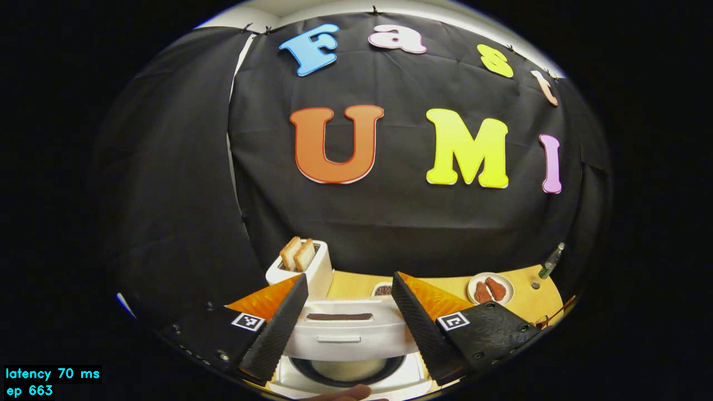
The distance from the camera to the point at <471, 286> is 0.45 m.
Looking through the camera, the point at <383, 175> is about 0.59 m away.
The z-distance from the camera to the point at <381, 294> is 0.48 m.
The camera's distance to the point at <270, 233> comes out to 0.71 m.
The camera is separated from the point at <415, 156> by 0.56 m.
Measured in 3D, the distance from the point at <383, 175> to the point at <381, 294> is 0.44 m.
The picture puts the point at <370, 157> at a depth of 0.57 m.
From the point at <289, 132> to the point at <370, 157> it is 0.32 m.
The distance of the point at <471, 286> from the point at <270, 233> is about 0.84 m.
